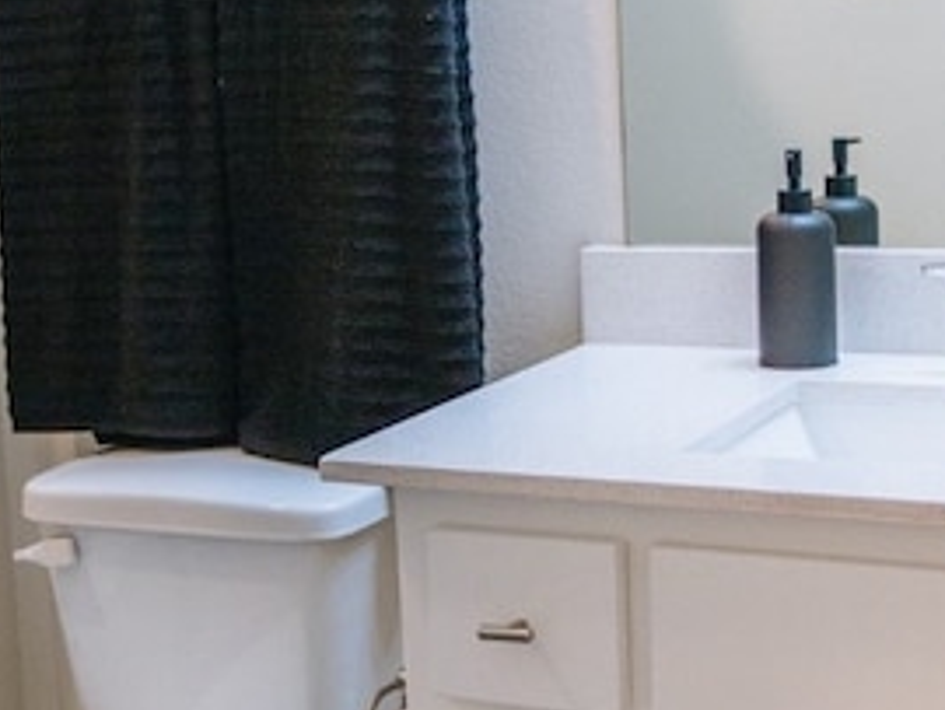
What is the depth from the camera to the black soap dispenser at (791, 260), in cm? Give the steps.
Opposite edges: (794, 148), (798, 372)
Real size across the view ≈ 20.2 cm
Size in the image = √((798 − 794)² + (372 − 148)²) = 224 px
Focal length ≈ 1930 px
Distance = focal length × real size / size in the image = 1930 × 20.2 / 224 = 174.0 cm
